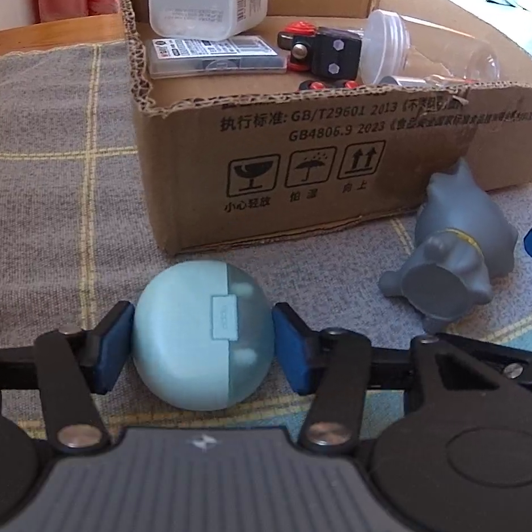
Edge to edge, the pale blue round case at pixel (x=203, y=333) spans 4.5 cm.
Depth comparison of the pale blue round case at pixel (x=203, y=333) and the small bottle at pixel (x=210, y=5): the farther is the small bottle.
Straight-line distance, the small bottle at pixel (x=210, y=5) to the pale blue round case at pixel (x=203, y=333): 21.6 cm.
